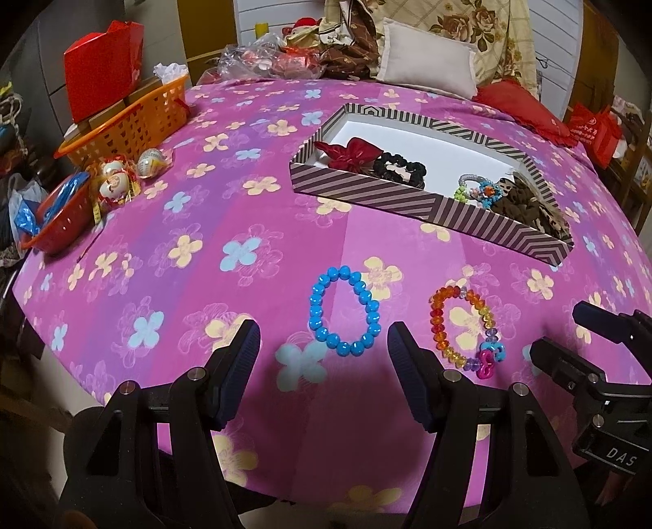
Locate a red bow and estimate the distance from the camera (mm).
(352,153), 275 mm
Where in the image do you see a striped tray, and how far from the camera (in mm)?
(366,193), 231 mm
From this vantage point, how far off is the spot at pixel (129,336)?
~165 mm
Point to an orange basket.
(130,126)
